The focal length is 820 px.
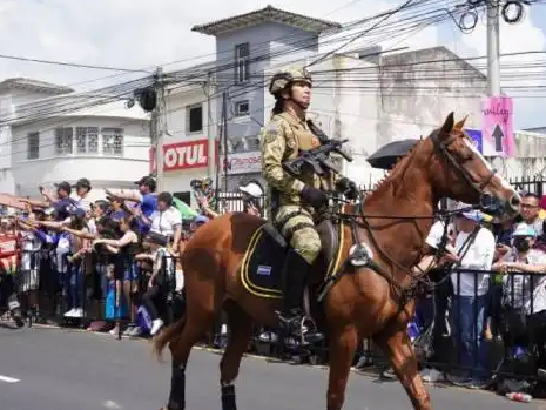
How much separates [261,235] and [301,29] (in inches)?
1459

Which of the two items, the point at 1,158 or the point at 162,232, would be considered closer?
the point at 162,232

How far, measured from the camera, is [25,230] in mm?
15009

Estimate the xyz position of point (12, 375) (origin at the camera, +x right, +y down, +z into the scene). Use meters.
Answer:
(-2.96, 1.94, 9.27)

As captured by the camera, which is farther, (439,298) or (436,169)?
(439,298)

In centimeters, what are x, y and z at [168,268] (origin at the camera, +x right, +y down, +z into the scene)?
(-155, 94, 1212)

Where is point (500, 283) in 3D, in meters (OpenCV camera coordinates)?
(2.55, 0.88, 9.15)

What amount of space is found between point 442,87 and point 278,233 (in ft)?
122

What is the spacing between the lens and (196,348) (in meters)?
11.8

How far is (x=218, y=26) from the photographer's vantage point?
1675 inches

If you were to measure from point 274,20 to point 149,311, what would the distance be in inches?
1212

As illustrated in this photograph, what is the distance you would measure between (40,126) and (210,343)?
1619 inches

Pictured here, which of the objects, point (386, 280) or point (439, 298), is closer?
point (386, 280)

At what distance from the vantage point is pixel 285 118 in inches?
230

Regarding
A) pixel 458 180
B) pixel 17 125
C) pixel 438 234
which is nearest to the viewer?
pixel 458 180

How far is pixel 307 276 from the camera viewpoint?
5.68 metres

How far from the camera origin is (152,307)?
12267mm

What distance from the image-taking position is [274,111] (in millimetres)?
6084

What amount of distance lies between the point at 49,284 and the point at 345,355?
10078 millimetres

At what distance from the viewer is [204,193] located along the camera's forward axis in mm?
16845

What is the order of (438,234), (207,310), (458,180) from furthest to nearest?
1. (438,234)
2. (207,310)
3. (458,180)

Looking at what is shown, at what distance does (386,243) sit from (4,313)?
11.0 m

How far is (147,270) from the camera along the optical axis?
41.6 feet
